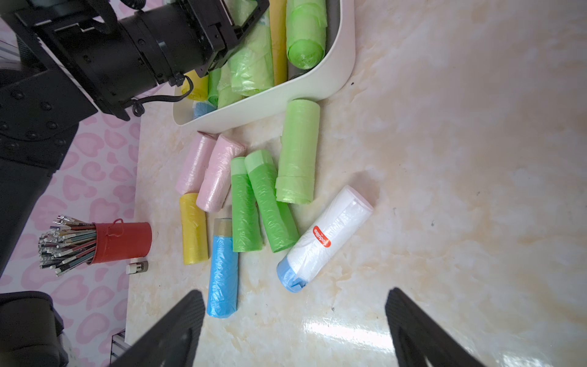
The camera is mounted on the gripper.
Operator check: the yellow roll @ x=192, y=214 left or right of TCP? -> Left.
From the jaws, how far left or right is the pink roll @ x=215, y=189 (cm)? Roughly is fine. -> Left 14 centimeters.
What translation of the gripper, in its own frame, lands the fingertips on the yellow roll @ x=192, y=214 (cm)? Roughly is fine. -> Left 20 centimeters, down 15 centimeters, forward 28 centimeters.
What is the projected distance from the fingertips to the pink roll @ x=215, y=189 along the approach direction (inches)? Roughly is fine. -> 11 inches.
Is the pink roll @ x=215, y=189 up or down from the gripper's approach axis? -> Down.
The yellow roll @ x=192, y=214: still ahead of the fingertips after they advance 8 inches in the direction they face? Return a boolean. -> True
